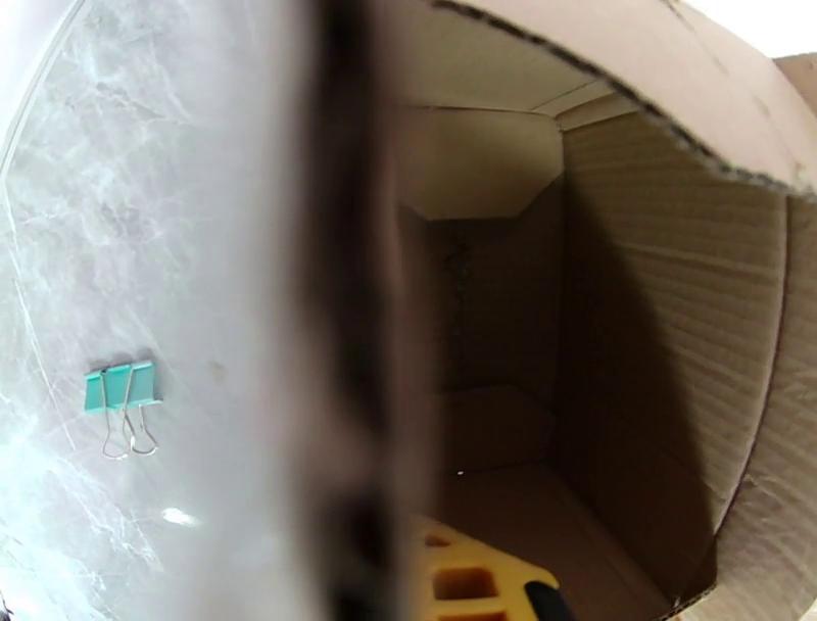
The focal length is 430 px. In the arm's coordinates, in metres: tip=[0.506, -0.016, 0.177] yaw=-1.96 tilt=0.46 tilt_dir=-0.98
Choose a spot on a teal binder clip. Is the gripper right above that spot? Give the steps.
Teal binder clip: at (121, 389)
Going straight down, the gripper lands at: (324, 374)
Gap right in the picture ≈ -0.125 m
Gap up in the picture ≈ -0.005 m
Picture right, in the arm's axes = (cos(yaw), sin(yaw)) = (cos(-1.96), sin(-1.96)) = (-0.379, -0.925)
Picture up, in the arm's axes = (-sin(yaw), cos(yaw)) = (0.925, -0.379)
Move = gap right · picture right + gap up · picture up = -0.125 · (-0.379, -0.925) + (-0.005) · (0.925, -0.379) = (0.043, 0.118) m
Target = tip + move = (0.506, -0.016) + (0.043, 0.118) = (0.549, 0.102) m
Distance to move = √(0.043² + 0.118²) = 0.126 m
Lined up (within 0.02 m)? 0.126 ≥ 0.02, so no
